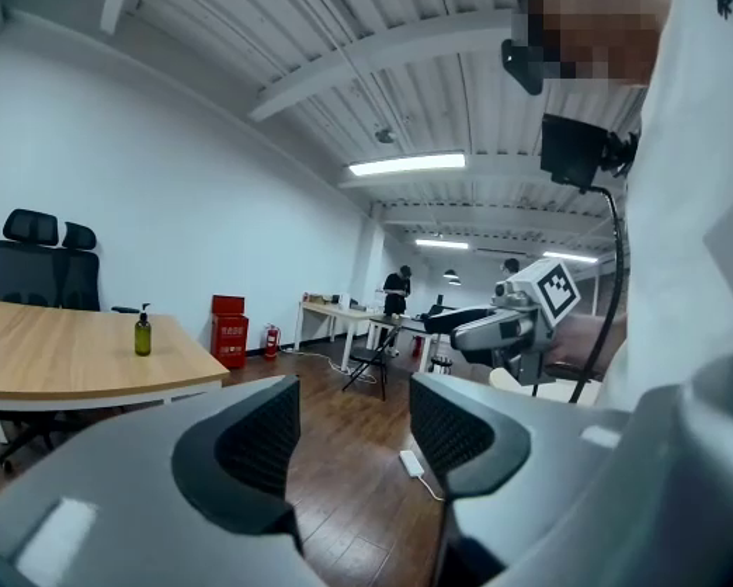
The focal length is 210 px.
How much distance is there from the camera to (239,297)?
5.228 feet

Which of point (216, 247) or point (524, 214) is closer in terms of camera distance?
point (216, 247)

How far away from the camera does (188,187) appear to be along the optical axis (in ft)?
3.55

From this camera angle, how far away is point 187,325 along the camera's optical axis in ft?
4.17

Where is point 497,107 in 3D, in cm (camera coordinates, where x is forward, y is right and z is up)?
(102.5, 92.6, 127.8)

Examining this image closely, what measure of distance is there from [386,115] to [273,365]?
2.30m

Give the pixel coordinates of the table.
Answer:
(41, 358)

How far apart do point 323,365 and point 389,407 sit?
0.83 meters

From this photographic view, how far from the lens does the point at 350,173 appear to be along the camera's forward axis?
7.544 ft

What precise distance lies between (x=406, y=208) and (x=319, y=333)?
238.0 centimetres

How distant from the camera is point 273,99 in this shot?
105.1 centimetres

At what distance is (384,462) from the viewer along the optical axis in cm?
89.2

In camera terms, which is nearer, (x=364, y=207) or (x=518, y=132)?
(x=518, y=132)

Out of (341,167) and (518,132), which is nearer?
(518,132)

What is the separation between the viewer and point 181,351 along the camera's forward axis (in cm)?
48.9

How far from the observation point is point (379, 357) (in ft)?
5.18

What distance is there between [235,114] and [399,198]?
2.55m

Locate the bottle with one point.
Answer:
(142, 333)

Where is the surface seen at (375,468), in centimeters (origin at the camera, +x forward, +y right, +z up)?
(84.6, 4.4, -81.7)
